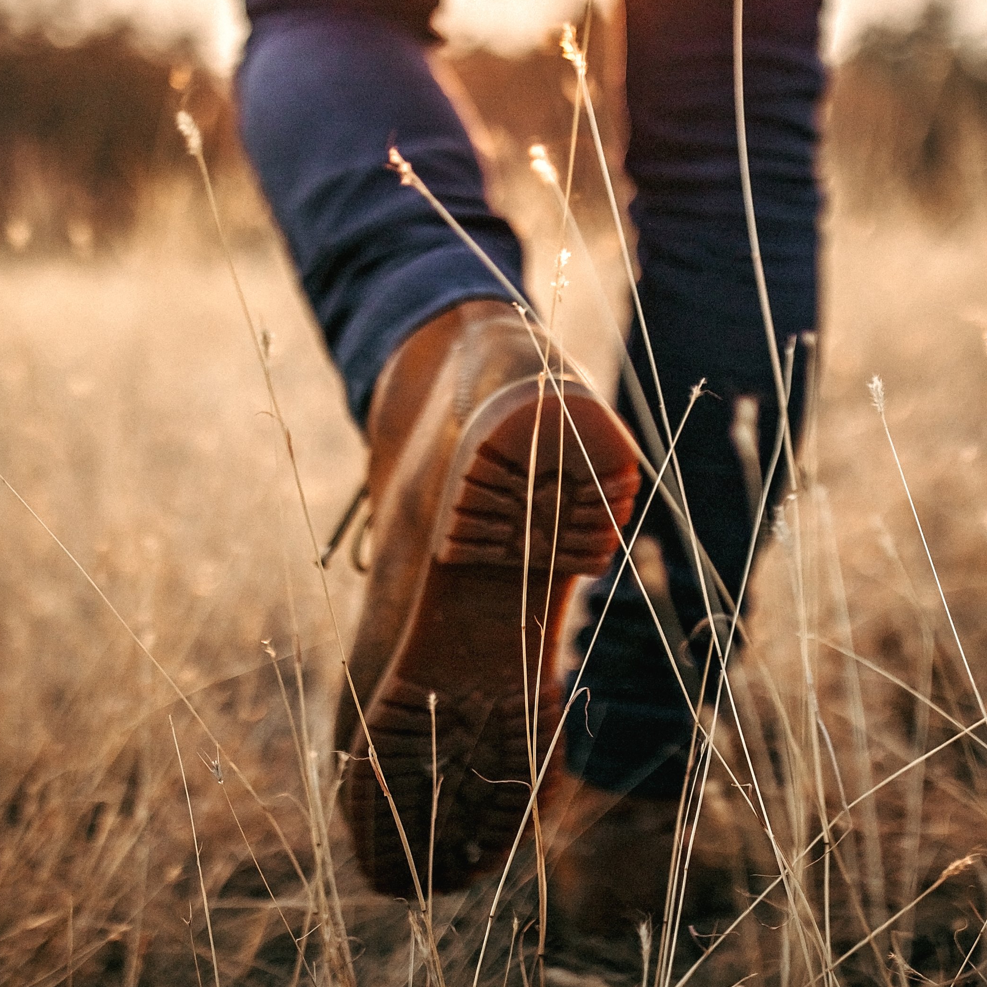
**Question:** Verify: width of the brown leather boot seen at x=468, y=589 > 200 mm? Return a boolean.
**Answer:** false

**Question:** How much does the brown leather boot seen at x=468, y=589 measure along its longest side?
**Answer:** ~275 mm

